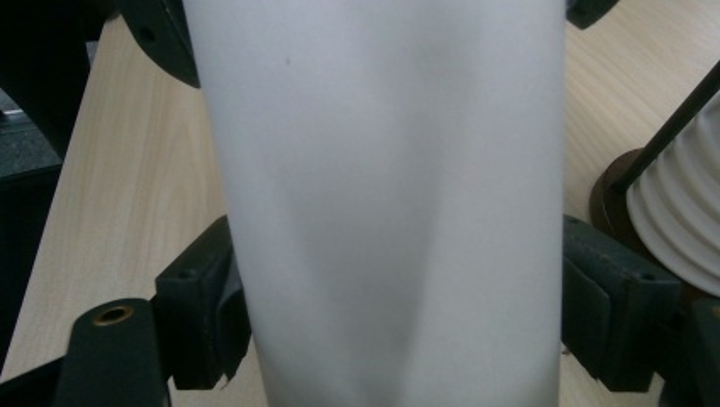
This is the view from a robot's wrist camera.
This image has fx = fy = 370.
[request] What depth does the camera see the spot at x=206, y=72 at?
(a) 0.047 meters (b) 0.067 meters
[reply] (a) 0.047 meters
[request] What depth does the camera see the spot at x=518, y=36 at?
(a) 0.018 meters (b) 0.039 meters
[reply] (b) 0.039 meters
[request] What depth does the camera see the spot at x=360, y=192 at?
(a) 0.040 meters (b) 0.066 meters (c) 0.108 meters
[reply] (a) 0.040 meters
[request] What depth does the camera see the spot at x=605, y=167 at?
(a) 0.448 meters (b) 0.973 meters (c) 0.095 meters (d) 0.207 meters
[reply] (d) 0.207 meters
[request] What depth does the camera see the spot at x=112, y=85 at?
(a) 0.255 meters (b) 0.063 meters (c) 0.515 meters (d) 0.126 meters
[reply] (a) 0.255 meters
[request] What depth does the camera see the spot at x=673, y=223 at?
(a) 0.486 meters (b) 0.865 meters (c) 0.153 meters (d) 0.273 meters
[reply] (c) 0.153 meters
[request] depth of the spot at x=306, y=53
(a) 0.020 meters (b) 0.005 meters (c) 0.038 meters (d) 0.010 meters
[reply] (c) 0.038 meters
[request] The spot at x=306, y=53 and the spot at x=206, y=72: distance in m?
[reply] 0.017 meters
